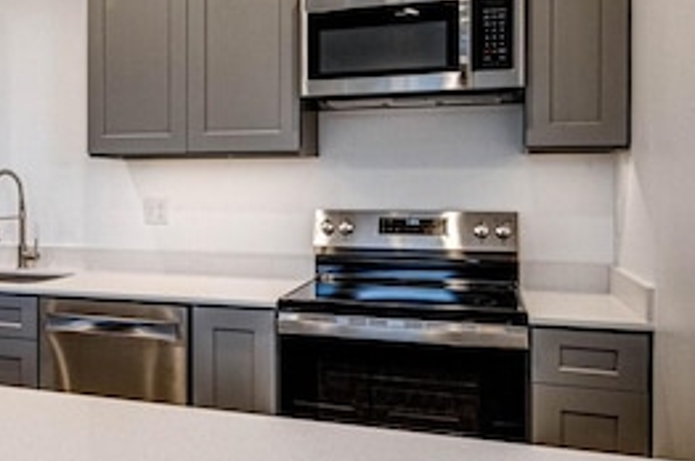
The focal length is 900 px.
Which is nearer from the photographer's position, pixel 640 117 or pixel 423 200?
pixel 640 117

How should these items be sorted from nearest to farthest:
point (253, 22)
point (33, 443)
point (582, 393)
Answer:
point (33, 443) → point (582, 393) → point (253, 22)

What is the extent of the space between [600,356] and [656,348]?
150mm

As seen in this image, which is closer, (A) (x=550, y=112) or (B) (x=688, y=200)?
(B) (x=688, y=200)

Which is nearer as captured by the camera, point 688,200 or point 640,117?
point 688,200

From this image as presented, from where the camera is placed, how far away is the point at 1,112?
374 centimetres

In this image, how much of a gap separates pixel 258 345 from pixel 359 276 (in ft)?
1.87

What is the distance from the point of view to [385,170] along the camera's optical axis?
11.0 ft

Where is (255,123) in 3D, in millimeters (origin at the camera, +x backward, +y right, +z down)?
(-3107, -323, -367)

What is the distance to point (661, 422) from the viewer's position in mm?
2427

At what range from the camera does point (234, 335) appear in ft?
9.35

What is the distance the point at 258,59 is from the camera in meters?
3.09

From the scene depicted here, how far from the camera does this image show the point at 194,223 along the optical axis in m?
3.54

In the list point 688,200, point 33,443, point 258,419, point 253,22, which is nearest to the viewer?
point 33,443

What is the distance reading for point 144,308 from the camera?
9.58ft

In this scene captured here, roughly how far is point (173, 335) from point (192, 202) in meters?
0.80

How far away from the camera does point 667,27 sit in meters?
2.32

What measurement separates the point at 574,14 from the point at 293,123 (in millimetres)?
899

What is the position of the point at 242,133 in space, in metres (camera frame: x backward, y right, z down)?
(-3.12, -0.37, -0.33)

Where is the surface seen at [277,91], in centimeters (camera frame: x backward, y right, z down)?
(-308, -25, -47)

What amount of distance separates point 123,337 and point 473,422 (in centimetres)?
115

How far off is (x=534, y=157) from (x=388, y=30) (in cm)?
71

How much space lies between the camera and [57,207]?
368 cm
